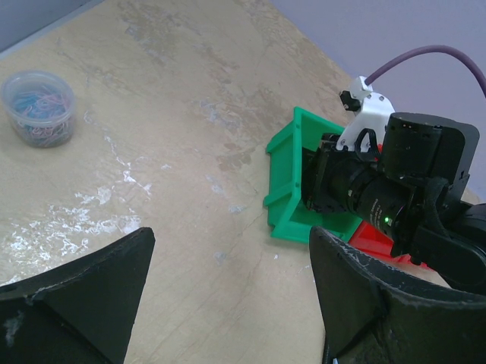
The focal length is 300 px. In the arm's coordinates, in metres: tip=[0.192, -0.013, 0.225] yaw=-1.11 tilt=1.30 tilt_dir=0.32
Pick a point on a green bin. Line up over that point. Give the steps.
Green bin: at (292, 183)
Where the gripper would land: (147, 281)
Offset right in the image ~ 0.147 m
Offset up in the image ~ 0.118 m
Image right, in the arm's axes = (cos(yaw), sin(yaw)) = (cos(-1.11), sin(-1.11)) = (0.445, -0.896)
Image up, in the arm's axes = (-sin(yaw), cos(yaw)) = (0.896, 0.445)
Move = offset right * image right + offset up * image up = 0.147 * (0.445, -0.896) + 0.118 * (0.896, 0.445) = (0.171, -0.079) m
New position = tip + move = (0.192, -0.013) + (0.171, -0.079) = (0.363, -0.092) m
Length of the move = sqrt(0.171**2 + (-0.079)**2) = 0.188 m
Lined up before moving (within 0.02 m)? 0.188 >= 0.02, so no
